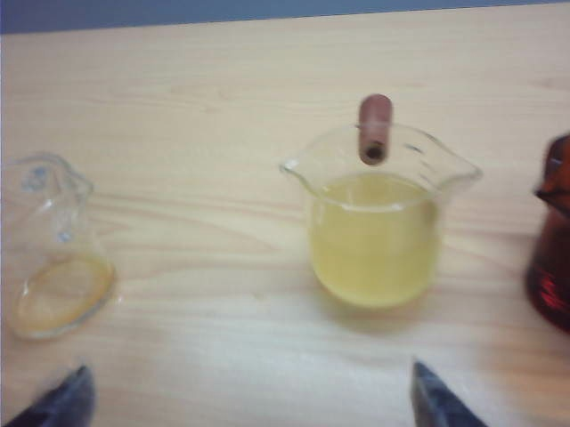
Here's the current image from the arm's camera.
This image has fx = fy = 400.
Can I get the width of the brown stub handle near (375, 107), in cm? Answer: approx. 1.4 centimetres
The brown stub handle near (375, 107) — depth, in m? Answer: approx. 0.216 metres
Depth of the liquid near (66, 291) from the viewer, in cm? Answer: approx. 20.1 centimetres
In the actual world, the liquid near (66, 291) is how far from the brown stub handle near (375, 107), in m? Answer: approx. 0.183 metres
